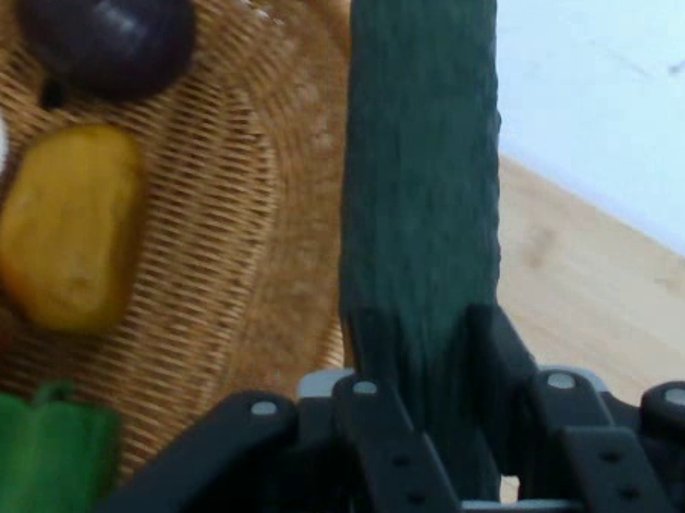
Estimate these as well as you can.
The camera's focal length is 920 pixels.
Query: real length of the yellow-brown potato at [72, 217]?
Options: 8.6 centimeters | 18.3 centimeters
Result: 8.6 centimeters
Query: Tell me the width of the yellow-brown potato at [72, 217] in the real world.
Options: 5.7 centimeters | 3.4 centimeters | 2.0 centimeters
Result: 5.7 centimeters
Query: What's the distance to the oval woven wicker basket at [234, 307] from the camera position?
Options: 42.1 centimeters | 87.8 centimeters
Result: 42.1 centimeters
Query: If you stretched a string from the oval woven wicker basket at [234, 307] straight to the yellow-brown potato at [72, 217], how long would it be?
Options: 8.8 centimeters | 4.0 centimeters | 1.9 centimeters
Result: 8.8 centimeters
